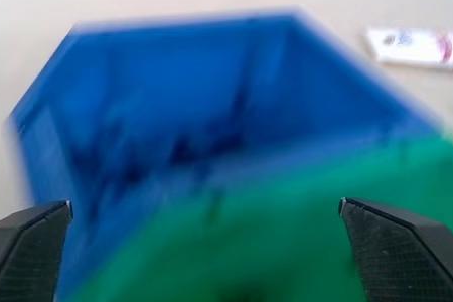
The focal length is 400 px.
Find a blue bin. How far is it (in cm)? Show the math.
Pixel: (119, 88)
Endpoints: (30, 181), (336, 44)
Size in pixels = √((336 - 30)² + (181 - 44)²) = 335 px
Physical size ≈ 17.2 cm
Distance from the camera = focal length · physical size / size in pixels = 400 · 17.2 / 335 = 20.5 cm
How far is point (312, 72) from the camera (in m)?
0.23
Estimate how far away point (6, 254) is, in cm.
6.8
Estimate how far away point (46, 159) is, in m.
0.18
